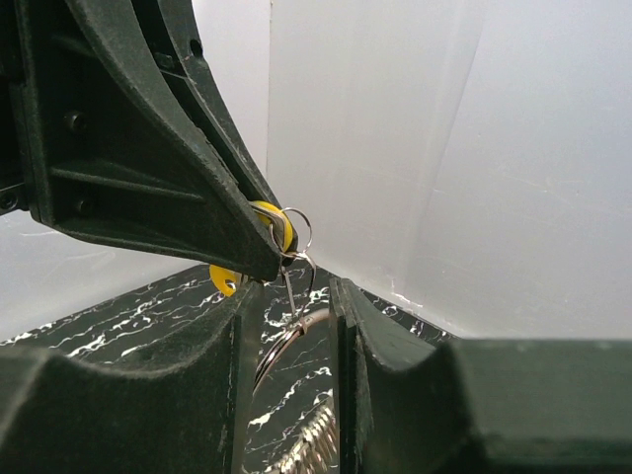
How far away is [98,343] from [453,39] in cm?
73.3

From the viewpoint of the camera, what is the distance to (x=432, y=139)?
667 millimetres

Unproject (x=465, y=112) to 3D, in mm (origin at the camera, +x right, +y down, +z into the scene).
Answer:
(240, -207, 622)

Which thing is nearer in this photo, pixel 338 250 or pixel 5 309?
pixel 5 309

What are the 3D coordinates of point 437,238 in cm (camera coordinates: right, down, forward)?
(22.1, -0.4, 70.7)

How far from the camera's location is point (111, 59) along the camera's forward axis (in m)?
0.10

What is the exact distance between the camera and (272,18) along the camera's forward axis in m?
0.79

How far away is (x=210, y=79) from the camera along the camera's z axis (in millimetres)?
138

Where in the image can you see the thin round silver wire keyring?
[291, 336]

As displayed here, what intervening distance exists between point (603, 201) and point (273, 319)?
54.1cm

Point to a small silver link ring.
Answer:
[299,232]

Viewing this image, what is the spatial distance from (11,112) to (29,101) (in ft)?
0.04

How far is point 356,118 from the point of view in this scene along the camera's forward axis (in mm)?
745

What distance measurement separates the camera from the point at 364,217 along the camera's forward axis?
79.6 centimetres

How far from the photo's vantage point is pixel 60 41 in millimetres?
107

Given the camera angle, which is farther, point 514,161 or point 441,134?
point 441,134

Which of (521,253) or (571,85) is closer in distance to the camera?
(571,85)

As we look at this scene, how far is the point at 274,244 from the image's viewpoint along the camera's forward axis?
0.446 ft

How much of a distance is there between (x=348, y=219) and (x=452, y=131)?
277mm
